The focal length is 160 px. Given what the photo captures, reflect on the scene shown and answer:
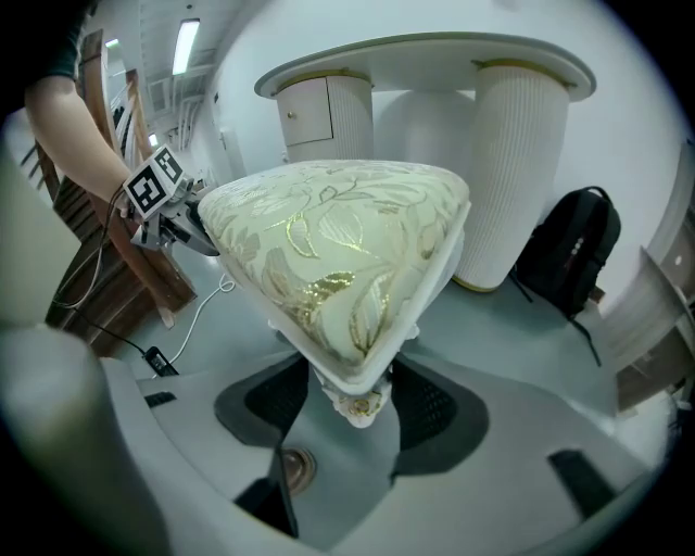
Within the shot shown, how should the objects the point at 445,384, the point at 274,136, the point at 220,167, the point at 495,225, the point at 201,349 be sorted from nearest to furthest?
the point at 445,384
the point at 495,225
the point at 201,349
the point at 274,136
the point at 220,167

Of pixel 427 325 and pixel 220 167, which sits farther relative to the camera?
pixel 220 167

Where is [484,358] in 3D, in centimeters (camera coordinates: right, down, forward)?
(40.7, 24.4, 37.3)

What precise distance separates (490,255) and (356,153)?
61.2 centimetres

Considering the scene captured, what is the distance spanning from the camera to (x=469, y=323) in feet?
1.527

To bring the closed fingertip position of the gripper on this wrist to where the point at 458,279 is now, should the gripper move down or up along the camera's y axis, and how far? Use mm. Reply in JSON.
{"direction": "up", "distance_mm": 41}

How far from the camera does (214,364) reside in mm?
422

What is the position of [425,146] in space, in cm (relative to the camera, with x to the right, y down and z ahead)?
(39.2, -65.9, 65.6)

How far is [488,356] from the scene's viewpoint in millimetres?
375

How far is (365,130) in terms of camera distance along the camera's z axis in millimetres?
530

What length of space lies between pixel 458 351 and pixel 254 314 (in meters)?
0.695

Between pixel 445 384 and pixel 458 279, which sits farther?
pixel 458 279

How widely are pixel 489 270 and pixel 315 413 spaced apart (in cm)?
69.1

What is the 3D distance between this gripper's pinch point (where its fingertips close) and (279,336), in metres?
0.465

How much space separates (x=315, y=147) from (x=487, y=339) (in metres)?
0.896

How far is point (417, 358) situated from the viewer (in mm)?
92

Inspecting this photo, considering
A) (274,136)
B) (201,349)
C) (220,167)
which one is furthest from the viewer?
(220,167)

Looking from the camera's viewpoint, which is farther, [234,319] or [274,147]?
[274,147]

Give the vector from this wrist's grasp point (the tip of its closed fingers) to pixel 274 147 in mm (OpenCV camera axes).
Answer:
(-784, -1454, 1317)

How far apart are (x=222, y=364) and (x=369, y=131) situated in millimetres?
1038

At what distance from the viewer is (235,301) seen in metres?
0.609

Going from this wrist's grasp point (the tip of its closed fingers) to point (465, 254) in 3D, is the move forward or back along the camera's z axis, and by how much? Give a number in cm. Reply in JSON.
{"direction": "forward", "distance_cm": 39.8}

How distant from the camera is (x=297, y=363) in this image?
9.0 centimetres

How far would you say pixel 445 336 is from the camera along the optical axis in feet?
1.468

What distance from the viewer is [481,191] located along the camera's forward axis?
378 mm

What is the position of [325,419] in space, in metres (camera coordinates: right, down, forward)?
(-0.055, 0.353, 0.329)

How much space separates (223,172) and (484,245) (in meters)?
4.667
